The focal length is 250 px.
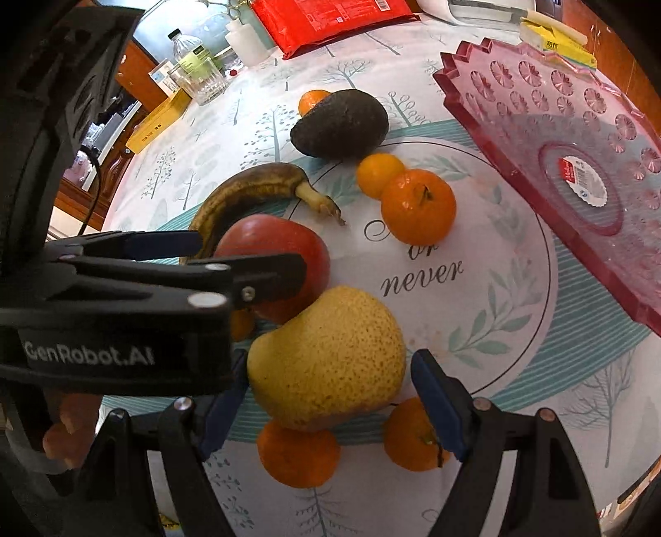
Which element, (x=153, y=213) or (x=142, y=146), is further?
(x=142, y=146)

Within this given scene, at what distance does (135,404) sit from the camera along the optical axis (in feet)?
0.635

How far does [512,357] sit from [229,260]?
149 mm

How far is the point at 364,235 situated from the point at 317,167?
0.082 meters

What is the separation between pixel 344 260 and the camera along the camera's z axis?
0.163m

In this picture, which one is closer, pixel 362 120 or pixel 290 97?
pixel 362 120

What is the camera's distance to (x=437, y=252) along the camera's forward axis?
14.6 cm

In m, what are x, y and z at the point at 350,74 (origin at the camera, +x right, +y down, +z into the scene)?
(0.024, -0.267, 0.239)

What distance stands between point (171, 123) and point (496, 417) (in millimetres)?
680

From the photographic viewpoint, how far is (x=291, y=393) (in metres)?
0.083

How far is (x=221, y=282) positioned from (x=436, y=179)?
0.119 meters

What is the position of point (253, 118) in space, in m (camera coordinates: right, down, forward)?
(-0.100, -0.215, 0.265)

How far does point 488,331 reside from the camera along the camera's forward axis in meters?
0.122

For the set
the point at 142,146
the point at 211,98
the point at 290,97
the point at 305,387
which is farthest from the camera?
the point at 142,146

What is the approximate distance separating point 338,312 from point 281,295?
0.022 meters

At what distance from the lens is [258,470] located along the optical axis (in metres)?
0.137

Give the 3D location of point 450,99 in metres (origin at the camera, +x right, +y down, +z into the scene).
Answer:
(0.064, -0.099, 0.097)

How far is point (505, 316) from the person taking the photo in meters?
0.121

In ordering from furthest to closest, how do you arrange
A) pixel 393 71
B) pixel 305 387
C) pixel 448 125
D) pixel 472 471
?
pixel 393 71, pixel 448 125, pixel 305 387, pixel 472 471

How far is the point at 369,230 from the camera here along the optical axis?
0.165 meters

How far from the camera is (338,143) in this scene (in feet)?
0.514

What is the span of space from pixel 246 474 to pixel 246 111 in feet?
1.350
